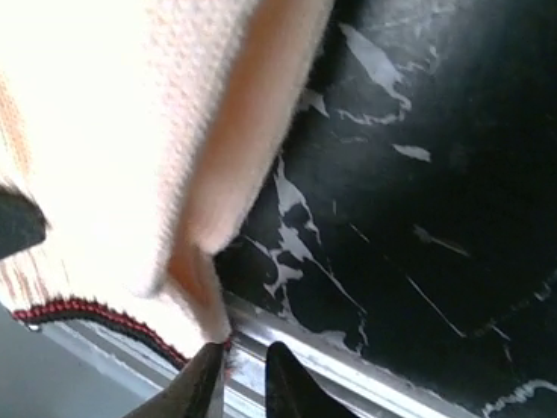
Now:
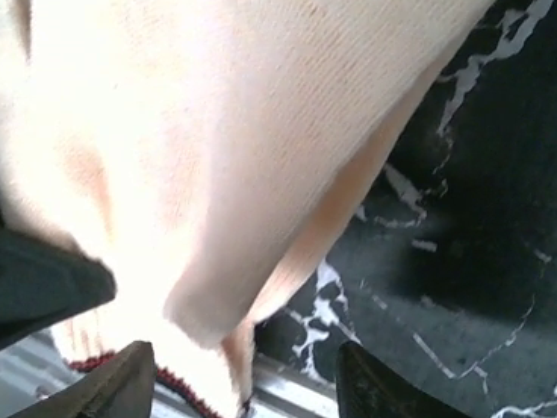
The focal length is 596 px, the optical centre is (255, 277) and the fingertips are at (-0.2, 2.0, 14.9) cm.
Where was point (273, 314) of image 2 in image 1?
[230, 244]
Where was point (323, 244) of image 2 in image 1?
[259, 161]
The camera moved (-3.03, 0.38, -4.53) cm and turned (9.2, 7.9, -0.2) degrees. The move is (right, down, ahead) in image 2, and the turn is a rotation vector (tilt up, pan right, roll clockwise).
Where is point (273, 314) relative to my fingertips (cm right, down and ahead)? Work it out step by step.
Same point in image 1: (230, 244)
Lens distortion: small
With the camera's turn undone = (230, 244) rotated by (-9.2, -7.9, 0.2) degrees = (146, 340)
Shift in x = 146 - 273 = -127 px
Pixels from centre = 146 - 255 = -109 px
Depth = (focal length × move right - pixels from centre × move ahead) / shift = (596 × (-3.03) - (-109) × (-4.53)) / (-127) = (-1805.88 - 493.77) / (-127) = -2299.65 / (-127) = 18.1 cm
Right of the camera = (x - centre x) × depth / focal length = (273 - 255) × 18.1 / 596 = 0.5 cm
Down from the camera = (y - centre y) × depth / focal length = (314 - 277) × 18.1 / 596 = 1.1 cm
Offset = (right, down, depth) - fingertips = (0.5, 1.1, 18.1) - (-0.2, 2.0, 14.9) = (0.7, -0.9, 3.2) cm
Between the fingers? no
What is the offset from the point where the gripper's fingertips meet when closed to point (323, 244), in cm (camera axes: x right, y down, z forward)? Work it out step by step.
Same point in image 1: (259, 161)
Lens distortion: small
With the camera's turn undone = (259, 161) rotated by (-9.2, -7.9, 0.2) degrees = (177, 258)
Shift in x = 177 - 323 = -146 px
Pixels from centre = 177 - 255 = -78 px
Depth = (focal length × move right - pixels from centre × move ahead) / shift = (596 × (-3.03) - (-78) × (-4.53)) / (-146) = (-1805.88 - 353.34) / (-146) = -2159.22 / (-146) = 14.8 cm
Right of the camera = (x - centre x) × depth / focal length = (323 - 255) × 14.8 / 596 = 1.7 cm
Down from the camera = (y - centre y) × depth / focal length = (244 - 277) × 14.8 / 596 = -0.8 cm
Offset = (right, down, depth) - fingertips = (1.7, -0.8, 14.8) - (-0.2, 2.0, 14.9) = (1.9, -2.8, -0.1) cm
Between the fingers? no
